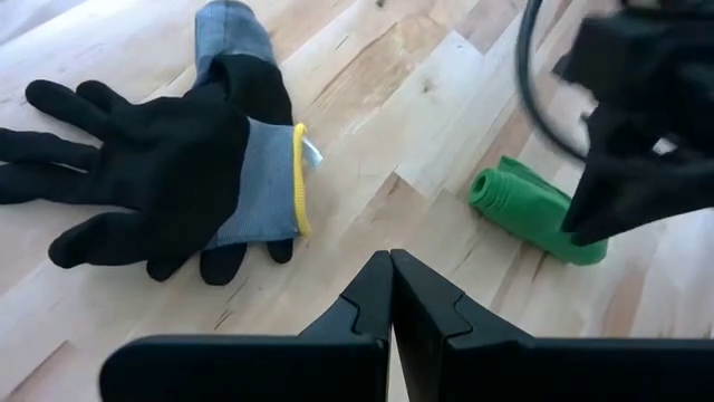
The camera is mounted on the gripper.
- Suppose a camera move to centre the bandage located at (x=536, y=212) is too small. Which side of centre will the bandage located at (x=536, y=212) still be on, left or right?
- right
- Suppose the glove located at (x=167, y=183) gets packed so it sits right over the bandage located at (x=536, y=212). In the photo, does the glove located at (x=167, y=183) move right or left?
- right
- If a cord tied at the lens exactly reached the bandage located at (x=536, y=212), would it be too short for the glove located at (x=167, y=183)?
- no
